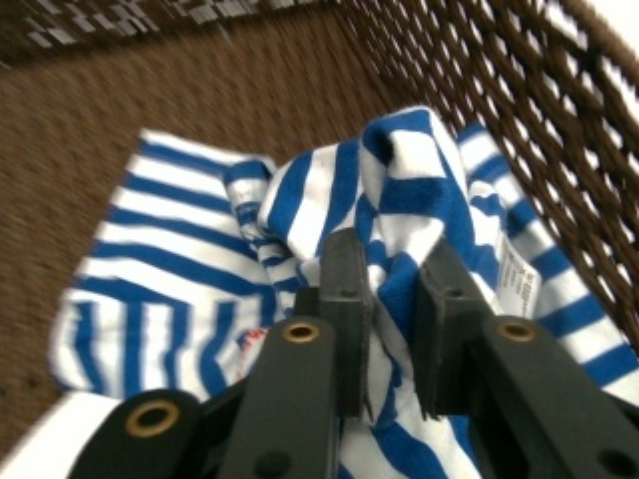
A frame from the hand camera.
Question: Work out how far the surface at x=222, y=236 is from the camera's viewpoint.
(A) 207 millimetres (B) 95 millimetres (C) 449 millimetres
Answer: (A) 207 millimetres

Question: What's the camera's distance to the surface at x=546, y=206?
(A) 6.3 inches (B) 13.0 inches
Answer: (A) 6.3 inches

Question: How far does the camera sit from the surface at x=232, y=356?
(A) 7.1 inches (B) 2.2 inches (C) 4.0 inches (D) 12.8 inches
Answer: (A) 7.1 inches

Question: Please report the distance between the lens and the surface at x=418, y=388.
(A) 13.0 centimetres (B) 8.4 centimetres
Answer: (B) 8.4 centimetres

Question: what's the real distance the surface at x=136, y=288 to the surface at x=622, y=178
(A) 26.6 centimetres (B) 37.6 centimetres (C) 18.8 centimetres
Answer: (C) 18.8 centimetres

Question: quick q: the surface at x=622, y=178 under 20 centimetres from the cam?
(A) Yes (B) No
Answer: (A) Yes

